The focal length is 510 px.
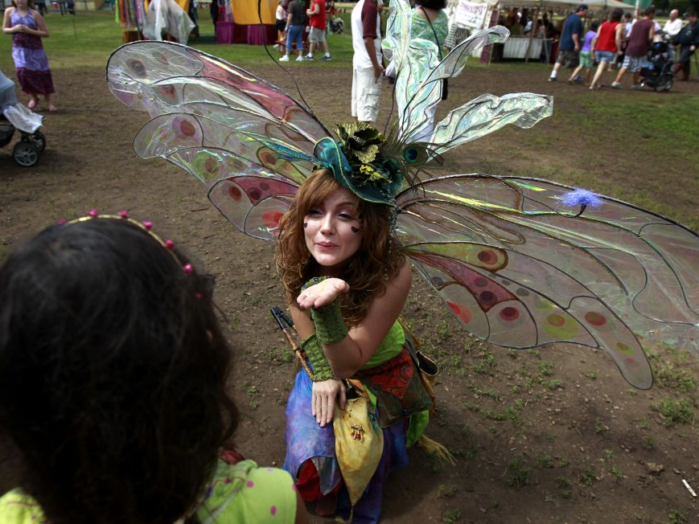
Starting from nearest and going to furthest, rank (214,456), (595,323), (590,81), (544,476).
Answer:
1. (214,456)
2. (595,323)
3. (544,476)
4. (590,81)

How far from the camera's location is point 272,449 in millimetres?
2491

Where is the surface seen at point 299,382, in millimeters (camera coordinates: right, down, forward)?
(-222, 533, 2235)

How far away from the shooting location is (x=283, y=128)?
6.60ft

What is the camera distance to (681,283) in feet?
5.14

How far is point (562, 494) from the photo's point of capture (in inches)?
92.2

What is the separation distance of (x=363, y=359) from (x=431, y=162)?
0.84m

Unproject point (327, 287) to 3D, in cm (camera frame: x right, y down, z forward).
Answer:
(-7, 8, 158)

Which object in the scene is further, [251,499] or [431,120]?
[431,120]

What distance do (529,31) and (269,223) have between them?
1855 centimetres

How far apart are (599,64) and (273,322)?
440 inches

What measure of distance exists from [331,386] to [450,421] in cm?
99

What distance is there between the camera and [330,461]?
198 cm

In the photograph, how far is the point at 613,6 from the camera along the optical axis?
1672 cm

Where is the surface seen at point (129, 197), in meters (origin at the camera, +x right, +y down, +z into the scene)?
(-2.23, -0.66, 5.04)

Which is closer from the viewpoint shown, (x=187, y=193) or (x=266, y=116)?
(x=266, y=116)

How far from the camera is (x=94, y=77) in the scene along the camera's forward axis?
981 centimetres

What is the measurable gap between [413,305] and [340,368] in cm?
195

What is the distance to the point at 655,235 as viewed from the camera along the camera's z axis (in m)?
1.52

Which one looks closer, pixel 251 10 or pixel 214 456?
pixel 214 456

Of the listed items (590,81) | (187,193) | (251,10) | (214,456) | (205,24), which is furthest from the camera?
(205,24)

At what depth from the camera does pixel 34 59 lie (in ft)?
21.8

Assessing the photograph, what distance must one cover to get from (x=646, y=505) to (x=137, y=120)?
757 cm
